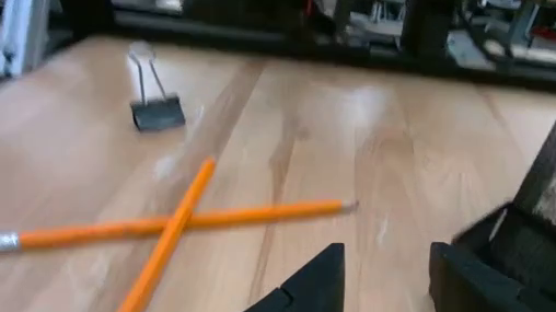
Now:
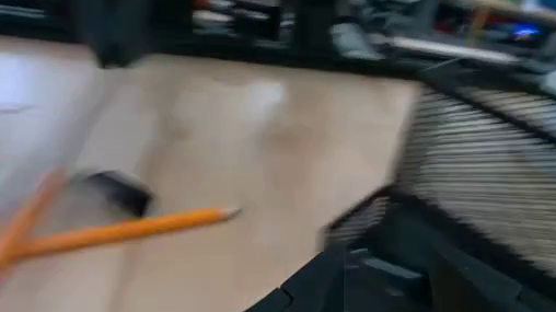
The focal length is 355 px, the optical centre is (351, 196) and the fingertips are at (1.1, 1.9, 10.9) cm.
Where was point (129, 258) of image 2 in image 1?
[266, 238]
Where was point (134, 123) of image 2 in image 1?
[265, 122]
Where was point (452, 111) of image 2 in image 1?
out of view
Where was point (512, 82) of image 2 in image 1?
out of view
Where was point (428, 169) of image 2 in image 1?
out of view
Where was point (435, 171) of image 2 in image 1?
out of view
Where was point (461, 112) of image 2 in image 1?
out of view
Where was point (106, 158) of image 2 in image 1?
[245, 151]
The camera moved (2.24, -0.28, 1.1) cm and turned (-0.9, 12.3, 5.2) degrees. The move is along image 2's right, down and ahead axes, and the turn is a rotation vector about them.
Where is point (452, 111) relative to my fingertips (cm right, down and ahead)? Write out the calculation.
In image 1: out of view, so can't triangulate
Estimated depth ≈ 15.3 cm
Right of the camera = (x − centre x) × depth / focal length = (452 − 351) × 15.3 / 355 = 4.4 cm
Down from the camera = (y − centre y) × depth / focal length = (111 − 196) × 15.3 / 355 = -3.7 cm
Offset = (right, down, depth) − fingertips = (4.4, -3.7, 15.3) − (1.1, 1.9, 10.9) = (3.3, -5.6, 4.4) cm
Between the fingers? no
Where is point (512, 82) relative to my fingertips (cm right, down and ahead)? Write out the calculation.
In image 1: out of view, so can't triangulate
Estimated depth ≈ 16.8 cm
Right of the camera = (x − centre x) × depth / focal length = (512 − 351) × 16.8 / 355 = 7.6 cm
Down from the camera = (y − centre y) × depth / focal length = (82 − 196) × 16.8 / 355 = -5.4 cm
Offset = (right, down, depth) − fingertips = (7.6, -5.4, 16.8) − (1.1, 1.9, 10.9) = (6.5, -7.3, 5.9) cm
Between the fingers? no
